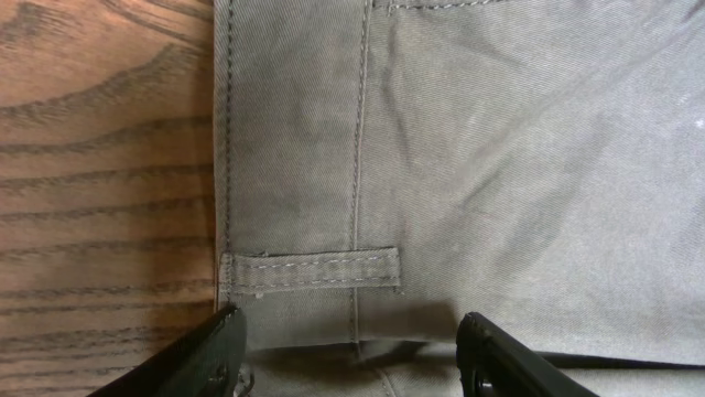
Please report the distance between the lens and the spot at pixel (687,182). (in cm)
12.6 centimetres.
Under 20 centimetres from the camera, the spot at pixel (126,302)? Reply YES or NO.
YES.
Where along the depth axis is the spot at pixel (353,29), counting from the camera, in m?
0.099 metres.
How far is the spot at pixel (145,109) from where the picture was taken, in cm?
9.1 centimetres.
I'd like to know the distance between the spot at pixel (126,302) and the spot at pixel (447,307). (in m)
0.091 metres.
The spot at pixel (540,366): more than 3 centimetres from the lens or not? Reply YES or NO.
YES.
